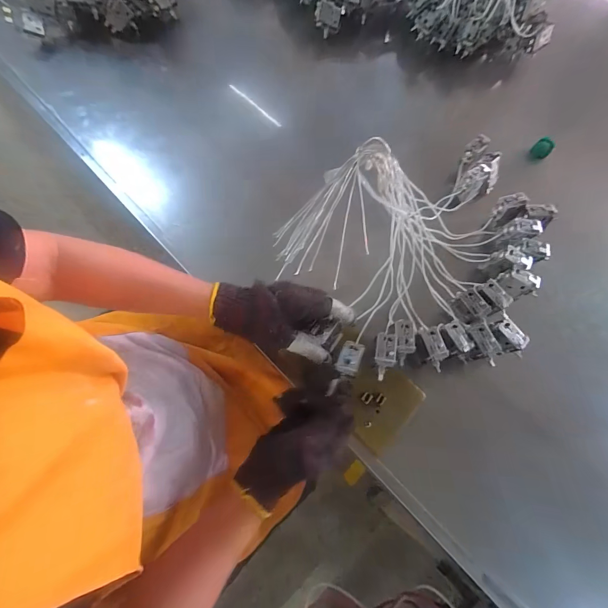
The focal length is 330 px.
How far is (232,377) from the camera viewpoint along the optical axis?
1.664ft

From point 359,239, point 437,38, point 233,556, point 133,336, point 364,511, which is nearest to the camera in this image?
point 233,556

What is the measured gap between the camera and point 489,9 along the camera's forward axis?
61.6 cm

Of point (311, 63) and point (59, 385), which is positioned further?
point (311, 63)

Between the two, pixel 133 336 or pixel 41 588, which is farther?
pixel 133 336

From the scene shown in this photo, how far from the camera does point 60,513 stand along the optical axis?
0.200 m

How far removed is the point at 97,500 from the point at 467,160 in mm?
632

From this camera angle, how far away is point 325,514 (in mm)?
1112

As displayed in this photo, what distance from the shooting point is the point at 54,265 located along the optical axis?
1.037ft

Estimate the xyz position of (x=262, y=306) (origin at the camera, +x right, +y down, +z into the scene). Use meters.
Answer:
(-0.046, 0.003, 0.367)

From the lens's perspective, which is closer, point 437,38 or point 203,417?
point 203,417

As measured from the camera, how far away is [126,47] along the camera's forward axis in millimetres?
678

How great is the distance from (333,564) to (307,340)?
0.954m

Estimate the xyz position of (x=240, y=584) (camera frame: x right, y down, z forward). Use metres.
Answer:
(-0.204, 0.907, 1.064)

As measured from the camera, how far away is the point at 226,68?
0.929 m

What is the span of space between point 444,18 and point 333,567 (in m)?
1.386

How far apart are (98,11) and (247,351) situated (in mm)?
694

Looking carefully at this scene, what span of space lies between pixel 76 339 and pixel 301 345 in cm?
20.7

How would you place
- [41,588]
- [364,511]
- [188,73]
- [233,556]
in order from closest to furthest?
[41,588] → [233,556] → [188,73] → [364,511]

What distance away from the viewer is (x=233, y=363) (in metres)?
0.510

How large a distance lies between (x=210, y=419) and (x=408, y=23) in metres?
0.897

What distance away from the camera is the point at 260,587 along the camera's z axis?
40.82 inches

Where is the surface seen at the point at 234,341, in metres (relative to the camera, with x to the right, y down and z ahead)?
(-0.120, 0.064, 0.568)
